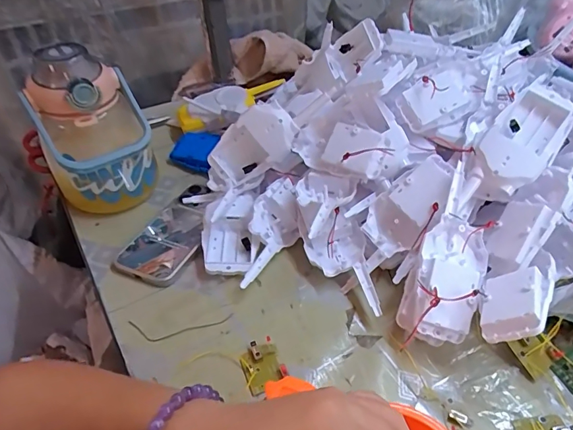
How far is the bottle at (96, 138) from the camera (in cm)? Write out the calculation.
Opposite edges: (55, 43), (124, 211)
Actual size ~ 19.8 cm
Apparent size = sqrt((124 - 55)**2 + (211 - 43)**2) = 182 px
Focal length ~ 430 px
Distance = focal length * actual size / apparent size = 430 * 19.8 / 182 = 46.8 cm
